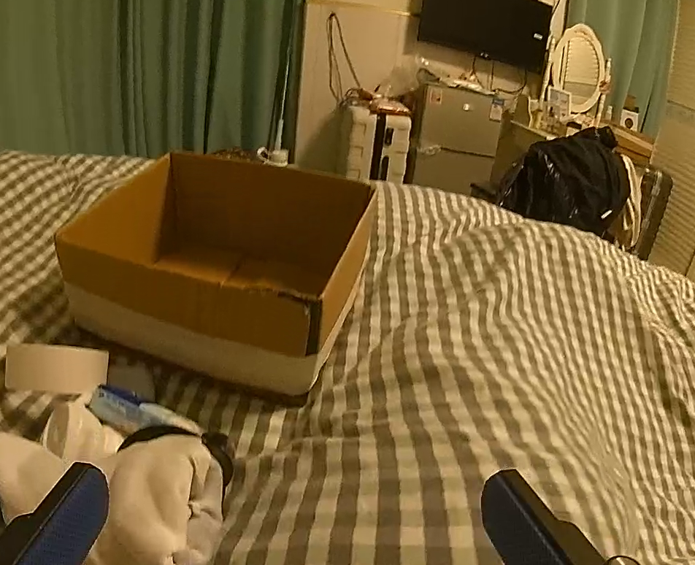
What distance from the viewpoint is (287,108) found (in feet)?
7.026

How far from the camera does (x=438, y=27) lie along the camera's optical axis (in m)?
1.929

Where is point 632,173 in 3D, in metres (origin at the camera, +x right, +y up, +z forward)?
(1.001, 0.406, 1.313)

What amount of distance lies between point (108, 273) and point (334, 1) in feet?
6.926

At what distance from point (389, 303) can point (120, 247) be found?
24.4 centimetres

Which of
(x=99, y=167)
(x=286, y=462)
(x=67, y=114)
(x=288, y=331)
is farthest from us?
(x=67, y=114)

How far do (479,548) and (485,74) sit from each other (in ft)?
7.763

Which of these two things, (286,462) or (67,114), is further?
(67,114)

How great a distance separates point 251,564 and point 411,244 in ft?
1.259

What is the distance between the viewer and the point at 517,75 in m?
2.080

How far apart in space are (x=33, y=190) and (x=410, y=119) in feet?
5.768

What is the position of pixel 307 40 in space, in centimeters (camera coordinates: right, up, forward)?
(-16.1, 119.0, 196.9)

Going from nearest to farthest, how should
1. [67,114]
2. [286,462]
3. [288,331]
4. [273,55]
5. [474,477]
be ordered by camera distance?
[474,477] < [286,462] < [288,331] < [67,114] < [273,55]

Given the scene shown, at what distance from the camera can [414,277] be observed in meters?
0.427

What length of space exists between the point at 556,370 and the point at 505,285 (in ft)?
0.314

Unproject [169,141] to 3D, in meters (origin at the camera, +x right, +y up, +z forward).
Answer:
(-0.899, 0.756, 2.124)

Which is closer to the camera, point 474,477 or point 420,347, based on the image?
point 474,477

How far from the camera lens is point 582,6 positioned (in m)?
1.864

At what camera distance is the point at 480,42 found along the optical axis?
1.974 metres

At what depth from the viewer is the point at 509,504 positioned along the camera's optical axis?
0.087m

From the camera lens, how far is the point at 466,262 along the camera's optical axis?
43.9cm

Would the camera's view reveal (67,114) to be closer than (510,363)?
No

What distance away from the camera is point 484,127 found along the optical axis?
6.176ft
